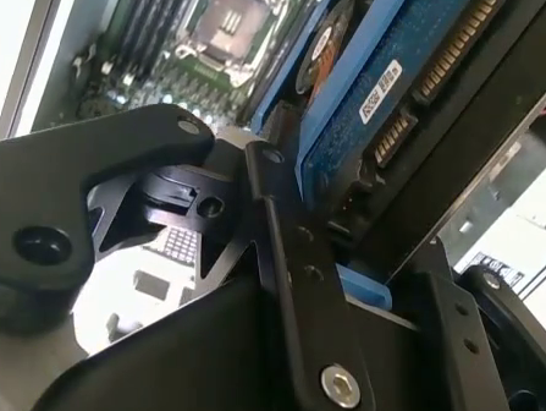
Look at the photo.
Work out which of the point at x=343, y=188 and the point at x=246, y=17 is closer to the camera.
Answer: the point at x=343, y=188
Work out which of the point at x=258, y=151 and the point at x=45, y=31 is closer to the camera.
Answer: the point at x=258, y=151
Work out which of the point at x=429, y=74 and the point at x=40, y=215 is closer to the camera.
Answer: the point at x=40, y=215
What is the distance between the camera and the point at x=461, y=135 (inches)?
Answer: 3.7 in or so.
Say how far the point at x=40, y=215 is from the point at x=258, y=151. I need it in inches.
Answer: Best guess: 2.1 in.
